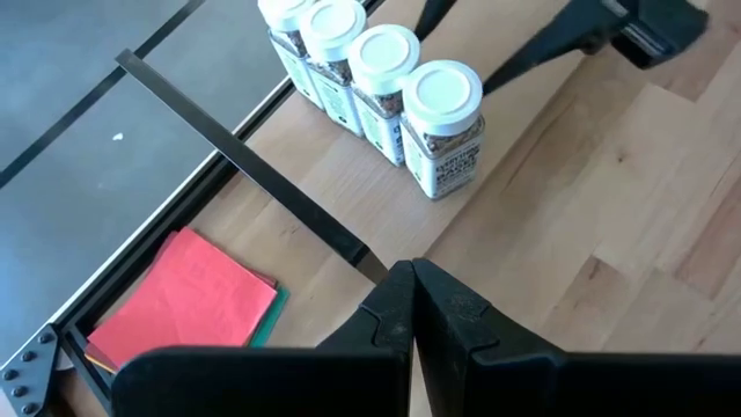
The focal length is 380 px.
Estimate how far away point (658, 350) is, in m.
0.280
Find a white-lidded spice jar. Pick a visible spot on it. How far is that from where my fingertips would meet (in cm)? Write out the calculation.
Where the fingertips would meet: at (407, 277), depth ~ 11.0 cm
White-lidded spice jar: at (444, 90), depth ~ 21.0 cm
Ahead = object depth - fingertip depth = 21.0 - 11.0 = 10.0 cm
Right of the fingertips ~ 3.0 cm
Down from the fingertips ~ -8.7 cm
Straight-line distance = sqrt(ahead**2 + right**2 + down**2) = sqrt(10.0**2 + 3.0**2 + (-8.7)**2) = 13.6 cm
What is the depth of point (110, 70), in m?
1.653
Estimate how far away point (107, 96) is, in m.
1.599
